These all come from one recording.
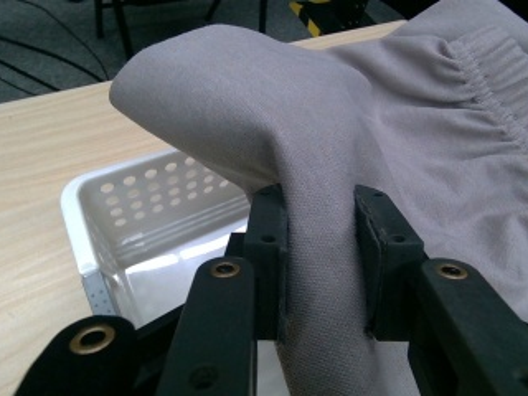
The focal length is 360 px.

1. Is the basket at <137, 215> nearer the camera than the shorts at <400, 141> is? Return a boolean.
false
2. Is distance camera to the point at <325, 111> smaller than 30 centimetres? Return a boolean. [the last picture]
true
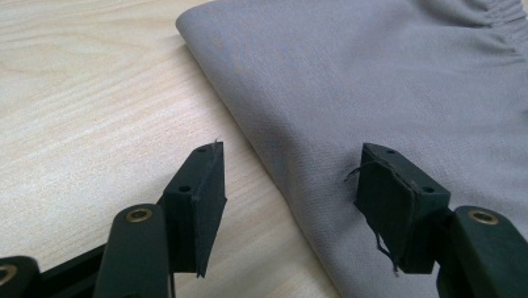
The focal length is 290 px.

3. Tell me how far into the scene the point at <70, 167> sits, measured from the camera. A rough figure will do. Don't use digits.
eleven centimetres
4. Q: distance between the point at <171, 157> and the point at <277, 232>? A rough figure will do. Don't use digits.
six centimetres
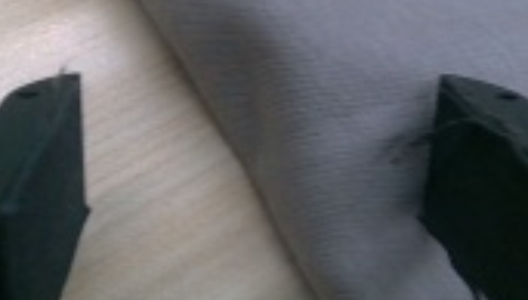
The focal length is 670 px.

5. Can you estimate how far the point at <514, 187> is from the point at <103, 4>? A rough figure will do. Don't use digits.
eight centimetres
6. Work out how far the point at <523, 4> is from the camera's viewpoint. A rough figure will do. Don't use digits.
eleven centimetres
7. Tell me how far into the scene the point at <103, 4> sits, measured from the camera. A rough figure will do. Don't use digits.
thirteen centimetres
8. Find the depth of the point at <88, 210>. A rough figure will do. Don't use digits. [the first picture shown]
twenty-four centimetres
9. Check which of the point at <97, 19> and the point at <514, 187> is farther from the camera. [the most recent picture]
the point at <97, 19>
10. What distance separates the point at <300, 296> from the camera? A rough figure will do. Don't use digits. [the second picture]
eleven centimetres
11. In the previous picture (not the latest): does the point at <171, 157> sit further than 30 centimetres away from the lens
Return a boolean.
false
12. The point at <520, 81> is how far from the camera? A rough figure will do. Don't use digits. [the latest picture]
ten centimetres
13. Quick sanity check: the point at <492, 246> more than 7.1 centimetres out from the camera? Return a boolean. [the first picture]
true
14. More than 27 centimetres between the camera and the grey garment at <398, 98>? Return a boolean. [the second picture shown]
false
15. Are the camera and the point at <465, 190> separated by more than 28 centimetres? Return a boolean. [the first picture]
false
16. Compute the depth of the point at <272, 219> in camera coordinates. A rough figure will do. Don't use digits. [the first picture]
nine centimetres
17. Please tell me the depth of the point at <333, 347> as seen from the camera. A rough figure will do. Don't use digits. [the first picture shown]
eight centimetres
